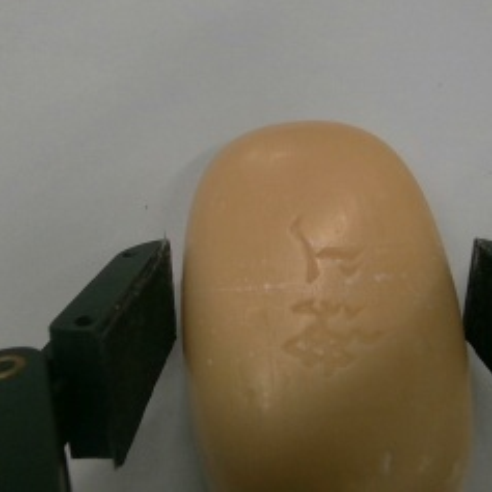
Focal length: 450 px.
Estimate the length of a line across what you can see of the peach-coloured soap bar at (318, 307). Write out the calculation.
True size ≈ 5.0 cm
Edge pixels: (183, 307), (457, 307)
Size in the image = 457 − 183 = 274 px
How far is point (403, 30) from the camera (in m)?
0.141
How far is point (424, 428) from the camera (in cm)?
7.2
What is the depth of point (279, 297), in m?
0.076
